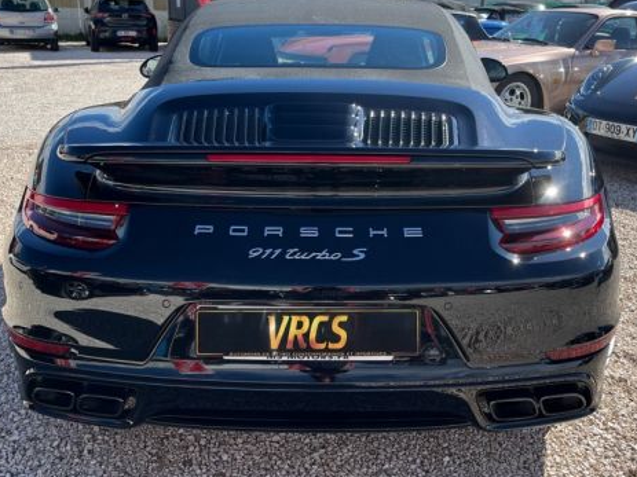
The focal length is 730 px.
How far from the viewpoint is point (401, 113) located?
2203 millimetres

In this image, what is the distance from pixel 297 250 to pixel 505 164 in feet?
1.92

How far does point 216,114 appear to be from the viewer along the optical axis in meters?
2.19

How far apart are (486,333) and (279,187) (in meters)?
0.65

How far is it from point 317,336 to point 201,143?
65 centimetres

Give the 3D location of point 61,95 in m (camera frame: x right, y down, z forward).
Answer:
(-3.90, -2.17, 11.02)

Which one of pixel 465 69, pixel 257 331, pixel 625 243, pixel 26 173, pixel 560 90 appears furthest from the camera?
pixel 560 90

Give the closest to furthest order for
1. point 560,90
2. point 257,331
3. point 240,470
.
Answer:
1. point 257,331
2. point 240,470
3. point 560,90

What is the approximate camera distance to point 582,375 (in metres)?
2.00

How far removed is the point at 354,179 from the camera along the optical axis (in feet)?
6.29

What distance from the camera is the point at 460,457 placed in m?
2.37

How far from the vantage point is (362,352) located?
189 centimetres

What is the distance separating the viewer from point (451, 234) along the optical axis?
189 centimetres

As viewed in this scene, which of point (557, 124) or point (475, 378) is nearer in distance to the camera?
point (475, 378)

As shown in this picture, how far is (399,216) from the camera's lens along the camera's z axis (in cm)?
191

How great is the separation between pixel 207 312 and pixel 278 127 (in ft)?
1.92

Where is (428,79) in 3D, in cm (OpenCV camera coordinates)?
(39, -57, 258)

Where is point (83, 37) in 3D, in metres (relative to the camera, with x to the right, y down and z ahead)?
(-8.54, -7.29, 26.26)

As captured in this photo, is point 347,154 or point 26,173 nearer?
point 347,154

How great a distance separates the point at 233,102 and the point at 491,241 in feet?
2.91

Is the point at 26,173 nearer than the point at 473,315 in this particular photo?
No

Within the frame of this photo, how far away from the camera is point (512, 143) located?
2.10m

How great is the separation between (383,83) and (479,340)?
96 cm
